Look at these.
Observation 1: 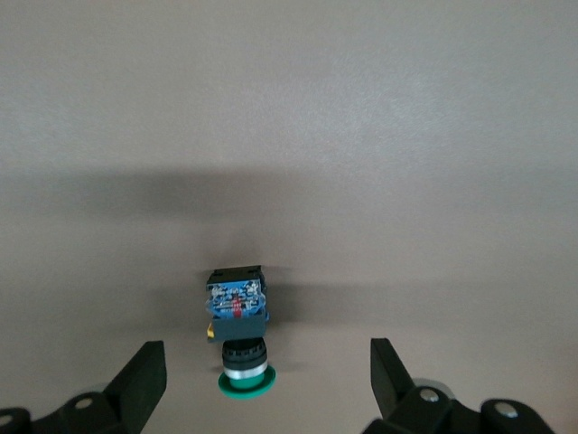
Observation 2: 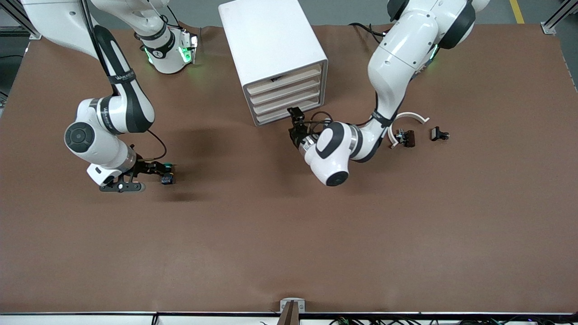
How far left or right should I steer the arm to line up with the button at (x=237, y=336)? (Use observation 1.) 0.8 in left
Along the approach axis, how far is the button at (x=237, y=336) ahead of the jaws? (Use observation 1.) 1.7 in
